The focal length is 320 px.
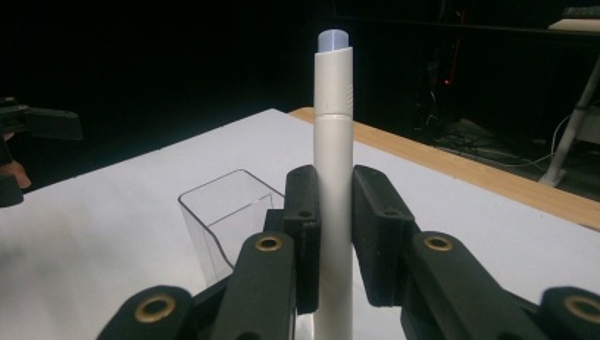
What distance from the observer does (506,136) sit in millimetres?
1802

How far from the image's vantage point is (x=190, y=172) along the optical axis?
48.7 cm

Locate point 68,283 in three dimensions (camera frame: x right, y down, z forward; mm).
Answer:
(-226, 111, 308)

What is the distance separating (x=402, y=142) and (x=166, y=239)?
0.420 m

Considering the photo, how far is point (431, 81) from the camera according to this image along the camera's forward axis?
1.922 m

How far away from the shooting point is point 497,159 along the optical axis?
5.912 ft

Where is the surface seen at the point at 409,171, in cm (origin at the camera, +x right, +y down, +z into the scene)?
(15.7, 0.2, 45.8)

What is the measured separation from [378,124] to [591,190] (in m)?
1.040

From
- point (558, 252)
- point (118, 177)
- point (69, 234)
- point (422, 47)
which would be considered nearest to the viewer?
point (558, 252)

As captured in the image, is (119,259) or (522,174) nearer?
(119,259)

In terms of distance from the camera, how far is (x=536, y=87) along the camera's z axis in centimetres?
159.7

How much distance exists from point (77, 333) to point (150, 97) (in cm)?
71.2

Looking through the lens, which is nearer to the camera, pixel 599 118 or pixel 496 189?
pixel 496 189

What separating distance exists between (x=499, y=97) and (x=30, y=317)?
2089mm

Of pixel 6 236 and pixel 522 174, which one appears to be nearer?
pixel 6 236

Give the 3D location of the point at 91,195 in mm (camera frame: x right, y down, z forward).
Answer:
(-291, 35, 443)

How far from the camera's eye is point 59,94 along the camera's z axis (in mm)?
702

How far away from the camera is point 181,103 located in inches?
36.59

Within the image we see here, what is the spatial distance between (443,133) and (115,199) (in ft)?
6.836

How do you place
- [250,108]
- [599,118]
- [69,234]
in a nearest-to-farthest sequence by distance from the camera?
1. [69,234]
2. [250,108]
3. [599,118]

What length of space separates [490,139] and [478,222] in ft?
6.425

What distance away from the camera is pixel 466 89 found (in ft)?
6.369

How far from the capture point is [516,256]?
31.4cm
